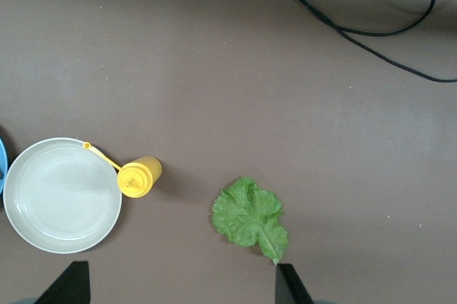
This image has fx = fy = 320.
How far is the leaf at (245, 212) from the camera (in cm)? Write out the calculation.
Physical size ≈ 14.1 cm
Endpoints: (216, 198), (286, 232)
Size in the image = √((286 − 216)² + (232 − 198)²) = 78 px
Depth = focal length × physical size ÷ size in the image = 320 × 14.1 ÷ 78 = 57.8 cm
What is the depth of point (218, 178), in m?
0.571
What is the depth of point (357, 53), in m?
0.568
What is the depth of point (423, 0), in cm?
56.7
